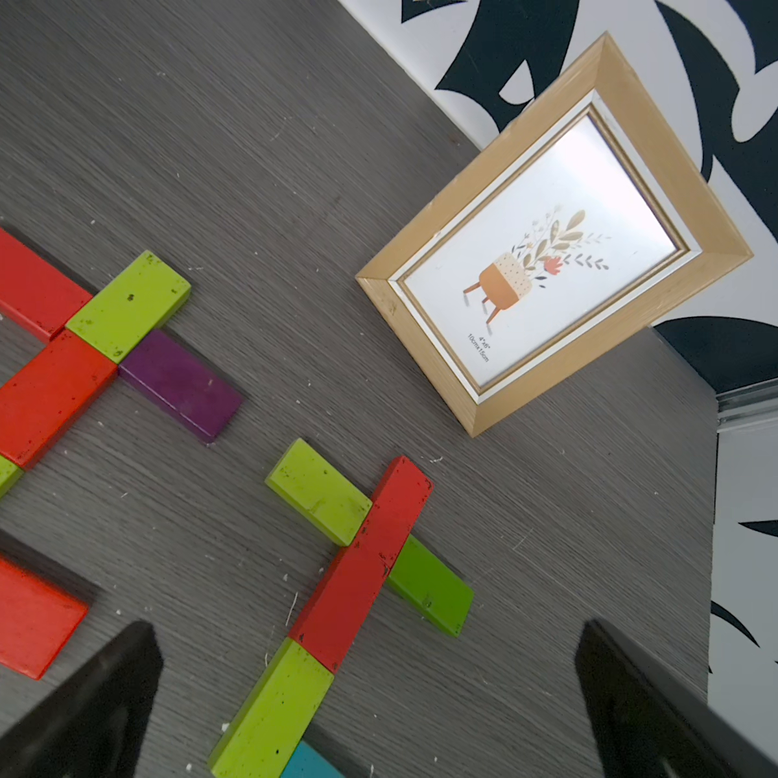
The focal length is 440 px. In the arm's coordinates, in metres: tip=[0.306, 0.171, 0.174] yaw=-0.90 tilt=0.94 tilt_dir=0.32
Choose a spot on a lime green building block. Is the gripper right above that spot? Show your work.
Lime green building block: pixel (254, 749)
Where the gripper would land: (246, 609)
Gap right in the picture ≈ 0.009 m
Gap up in the picture ≈ -0.054 m
Picture right, in the arm's axes = (cos(yaw), sin(yaw)) = (cos(-0.90), sin(-0.90)) = (0.622, -0.783)
Picture up, in the arm's axes = (-sin(yaw), cos(yaw)) = (0.783, 0.622)
Move = gap right · picture right + gap up · picture up = 0.009 · (0.622, -0.783) + (-0.054) · (0.783, 0.622) = (-0.037, -0.041) m
New position = tip + move = (0.306, 0.171) + (-0.037, -0.041) = (0.269, 0.130) m
Distance to move = √((-0.037)² + (-0.041)²) = 0.055 m
Lined up (within 0.02 m)? 0.055 ≥ 0.02, so no
